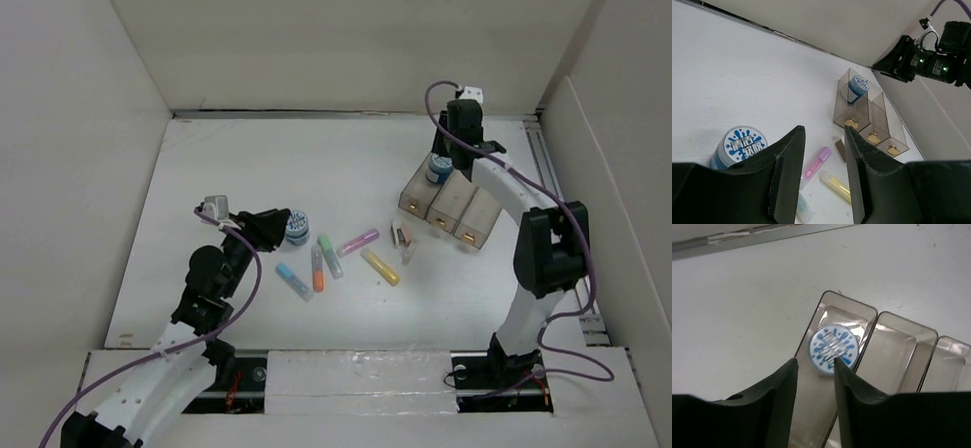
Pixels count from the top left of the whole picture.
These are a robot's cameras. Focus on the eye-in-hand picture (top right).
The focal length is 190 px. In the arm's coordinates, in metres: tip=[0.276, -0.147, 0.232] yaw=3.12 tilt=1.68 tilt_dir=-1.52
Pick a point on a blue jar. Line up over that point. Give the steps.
Blue jar: pixel (738, 146)
Going straight down, the gripper lands at: (737, 212)
Offset right in the picture ≈ -0.039 m
Offset up in the picture ≈ 0.057 m
Picture right, in the arm's axes = (cos(yaw), sin(yaw)) = (cos(3.12), sin(3.12)) = (-1.000, 0.022)
Picture up, in the arm's axes = (-sin(yaw), cos(yaw)) = (-0.022, -1.000)
Move = offset right · picture right + offset up · picture up = -0.039 · (-1.000, 0.022) + 0.057 · (-0.022, -1.000) = (0.038, -0.058) m
Target = tip + move = (0.276, -0.147) + (0.038, -0.058) = (0.314, -0.205) m
Length of the move = √(0.038² + (-0.058)²) = 0.069 m
Lined up before the move (within 0.02 m)? 0.069 ≥ 0.02, so no
